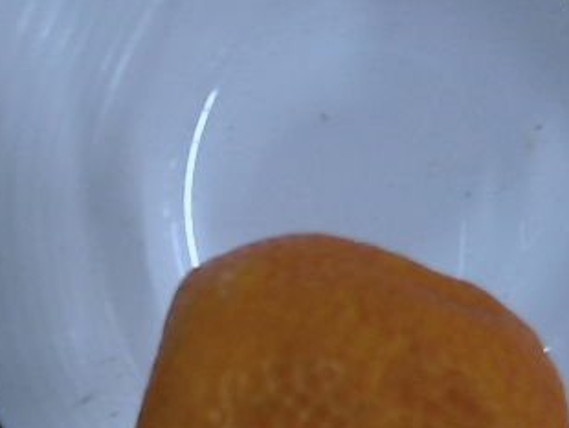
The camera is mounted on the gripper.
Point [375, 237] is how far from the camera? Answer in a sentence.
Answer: In this image, the depth of point [375, 237] is roughly 22.5 cm.
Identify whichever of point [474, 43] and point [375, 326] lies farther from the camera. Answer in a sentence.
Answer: Measured from the camera, the farther of point [474, 43] and point [375, 326] is point [474, 43].
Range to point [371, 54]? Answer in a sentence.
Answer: The depth at point [371, 54] is 21.2 cm.
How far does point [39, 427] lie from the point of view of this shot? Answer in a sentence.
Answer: Point [39, 427] lies at roughly 18.6 cm from the camera.
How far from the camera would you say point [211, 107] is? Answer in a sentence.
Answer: In this image, the depth of point [211, 107] is roughly 19.9 cm.
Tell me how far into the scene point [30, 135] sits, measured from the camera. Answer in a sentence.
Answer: The estimated depth of point [30, 135] from the camera is 17.4 cm.
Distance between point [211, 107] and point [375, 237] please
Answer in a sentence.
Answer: Measured in 3D, the distance from point [211, 107] to point [375, 237] is 5.8 cm.
